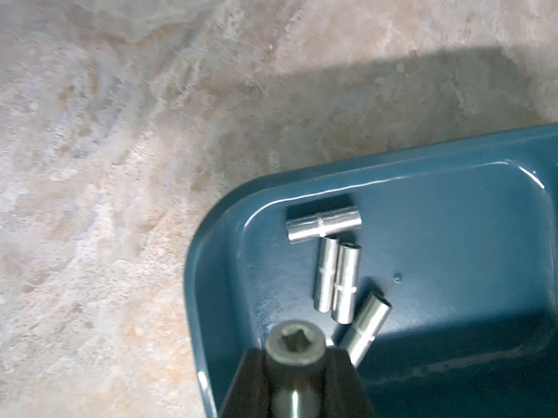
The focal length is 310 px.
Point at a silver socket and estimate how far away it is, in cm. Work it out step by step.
Pixel: (321, 225)
Opposite edges: (287, 232), (360, 217)
Size in the image = √((360 - 287)² + (232 - 217)²) = 75 px
Actual size ≈ 4.8 cm
Distance from the camera = focal length × actual size / size in the image = 310 × 4.8 / 75 = 19.8 cm
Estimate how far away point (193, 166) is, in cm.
20.7
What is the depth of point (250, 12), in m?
0.200
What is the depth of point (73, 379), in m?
0.216
